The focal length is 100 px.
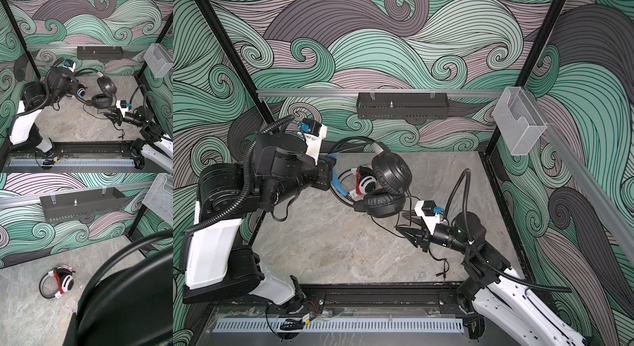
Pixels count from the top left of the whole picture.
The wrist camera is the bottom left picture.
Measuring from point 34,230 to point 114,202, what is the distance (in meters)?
0.48

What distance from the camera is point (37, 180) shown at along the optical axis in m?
0.42

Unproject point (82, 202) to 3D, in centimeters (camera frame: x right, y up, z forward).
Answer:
(-2.6, 29.2, 54.0)

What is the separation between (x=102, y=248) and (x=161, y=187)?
1.549 ft

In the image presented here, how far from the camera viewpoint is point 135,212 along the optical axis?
819mm

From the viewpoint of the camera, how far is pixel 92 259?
75.2cm

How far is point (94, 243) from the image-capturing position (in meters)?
0.85

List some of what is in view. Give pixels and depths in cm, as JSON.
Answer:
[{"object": "white headset", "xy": [66, 280], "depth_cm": 53.5}]

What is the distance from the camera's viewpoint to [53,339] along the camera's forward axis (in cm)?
45.4

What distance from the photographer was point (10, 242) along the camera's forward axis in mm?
572

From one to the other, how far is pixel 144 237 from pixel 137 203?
846 mm

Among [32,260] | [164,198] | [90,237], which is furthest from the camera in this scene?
[90,237]

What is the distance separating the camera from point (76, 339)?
0.06 metres

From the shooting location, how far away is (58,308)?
53.3 centimetres

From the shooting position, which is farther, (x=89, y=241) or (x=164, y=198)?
(x=89, y=241)

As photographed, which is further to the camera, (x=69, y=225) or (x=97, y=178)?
(x=69, y=225)

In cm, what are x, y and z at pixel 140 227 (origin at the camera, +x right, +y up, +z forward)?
(45.0, 25.4, 87.1)

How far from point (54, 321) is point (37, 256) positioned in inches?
17.88
